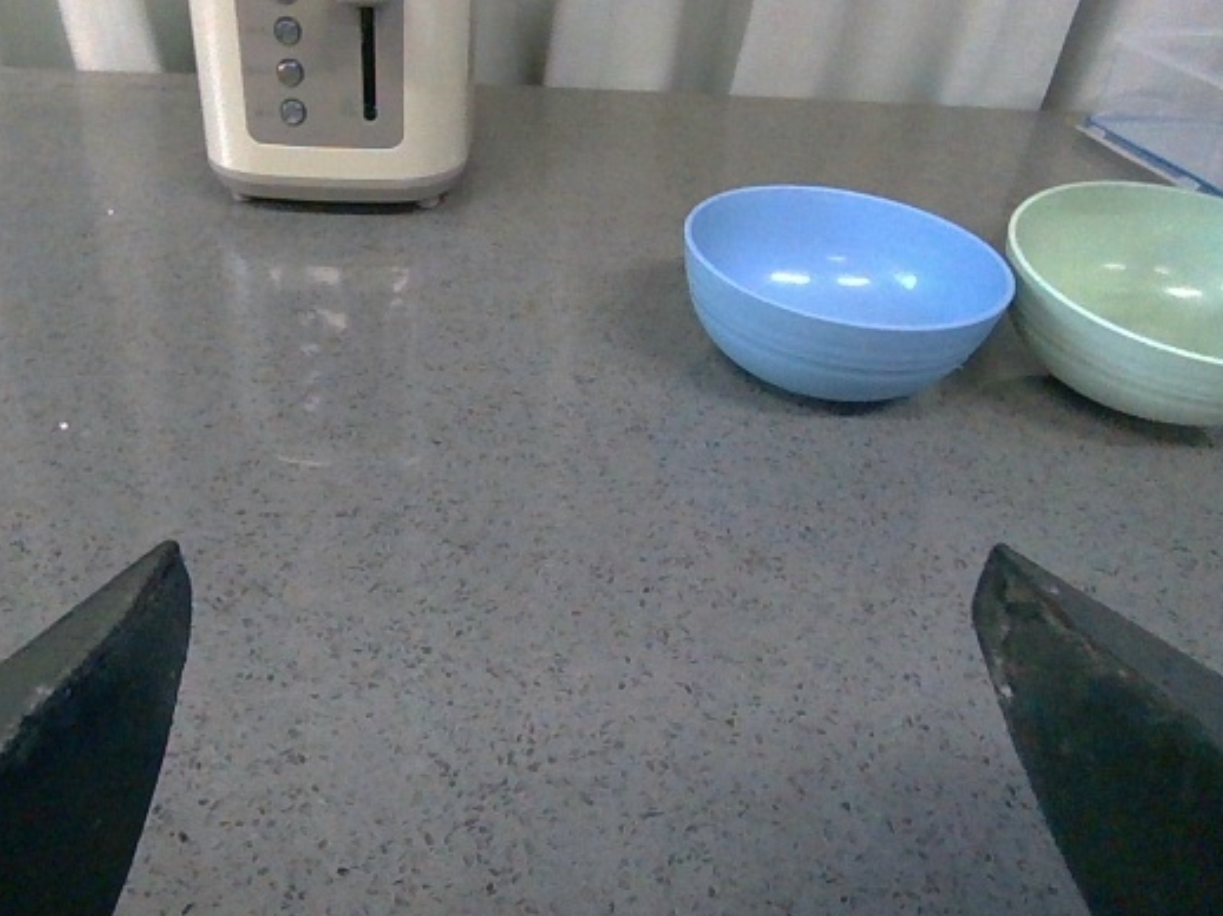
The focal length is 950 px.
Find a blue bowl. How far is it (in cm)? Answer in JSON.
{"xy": [846, 296], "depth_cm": 44.3}
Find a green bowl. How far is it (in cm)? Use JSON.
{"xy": [1129, 270], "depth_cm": 44.9}
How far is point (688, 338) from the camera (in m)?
0.435
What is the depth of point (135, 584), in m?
0.089
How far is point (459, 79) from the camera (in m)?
0.511
